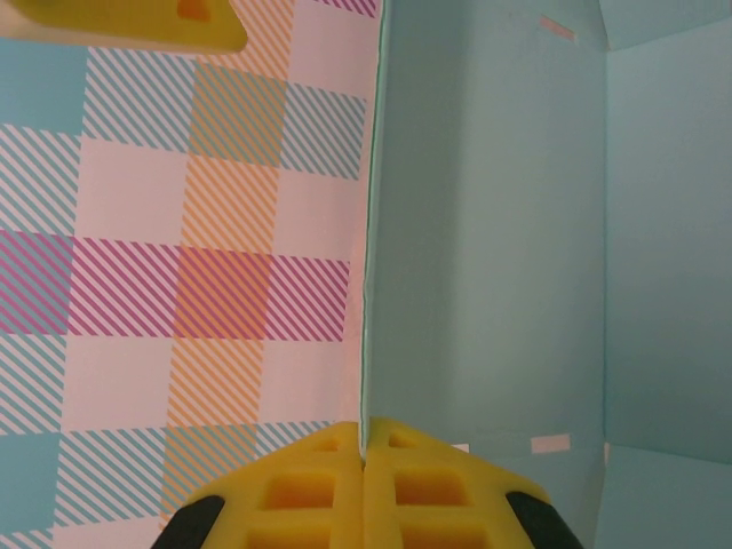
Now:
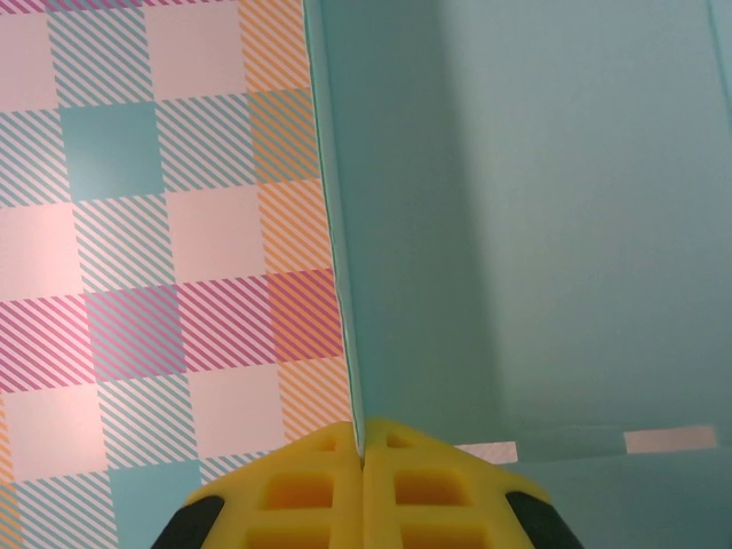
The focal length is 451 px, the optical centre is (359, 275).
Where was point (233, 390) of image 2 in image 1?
[119, 360]
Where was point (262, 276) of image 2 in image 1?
[175, 246]
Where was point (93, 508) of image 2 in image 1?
out of view
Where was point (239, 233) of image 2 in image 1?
[159, 199]
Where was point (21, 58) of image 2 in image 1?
out of view
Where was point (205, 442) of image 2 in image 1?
[74, 413]
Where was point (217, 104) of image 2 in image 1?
[162, 62]
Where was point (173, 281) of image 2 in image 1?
[71, 233]
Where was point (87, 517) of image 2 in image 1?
out of view
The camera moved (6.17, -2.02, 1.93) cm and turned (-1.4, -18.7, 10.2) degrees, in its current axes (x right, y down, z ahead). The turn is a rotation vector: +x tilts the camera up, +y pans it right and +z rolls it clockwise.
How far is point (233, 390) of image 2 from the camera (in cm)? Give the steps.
Match in image 1: (119, 360)
Lens distortion: small
Corrected for the turn = (119, 360) rotated by (1.4, 18.7, -10.2) degrees = (300, 365)
Disparity in x = 300 - 233 = 67 px
Pixels from centre = 300 - 359 = -59 px
Depth = (focal length * move right - pixels from centre * move ahead) / disparity = (451 * 6.17 - (-59) * 1.93) / 67 = (2782.67 - (-113.87)) / 67 = 2896.54 / 67 = 43.2 cm
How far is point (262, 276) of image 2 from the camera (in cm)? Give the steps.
Match in image 1: (175, 246)
Lens distortion: small
Corrected for the turn = (175, 246) rotated by (1.4, 18.7, -10.2) degrees = (328, 256)
Disparity in x = 328 - 262 = 66 px
Pixels from centre = 328 - 359 = -31 px
Depth = (focal length * move right - pixels from centre * move ahead) / disparity = (451 * 6.17 - (-31) * 1.93) / 66 = (2782.67 - (-59.83)) / 66 = 2842.5 / 66 = 43.1 cm
